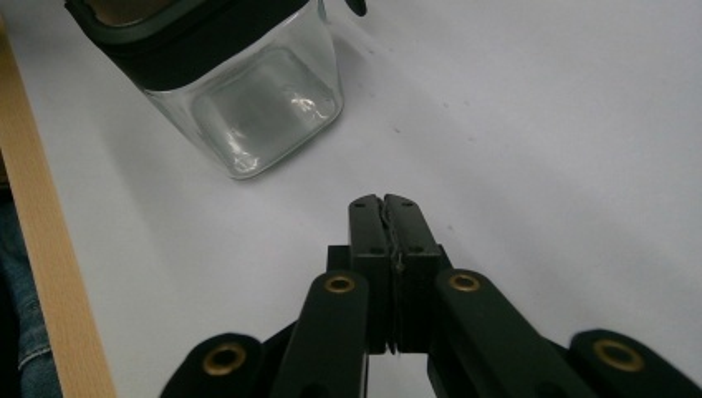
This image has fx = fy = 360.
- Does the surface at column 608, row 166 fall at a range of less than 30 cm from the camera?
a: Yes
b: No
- a
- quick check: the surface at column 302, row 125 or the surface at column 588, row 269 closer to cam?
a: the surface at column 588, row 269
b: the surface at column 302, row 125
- a
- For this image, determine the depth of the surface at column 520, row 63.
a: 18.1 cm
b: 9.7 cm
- a
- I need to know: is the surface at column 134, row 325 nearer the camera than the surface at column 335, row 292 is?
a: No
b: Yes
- a
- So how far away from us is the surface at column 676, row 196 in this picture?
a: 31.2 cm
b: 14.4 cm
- b
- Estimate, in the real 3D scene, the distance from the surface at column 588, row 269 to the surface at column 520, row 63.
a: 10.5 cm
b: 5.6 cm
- a
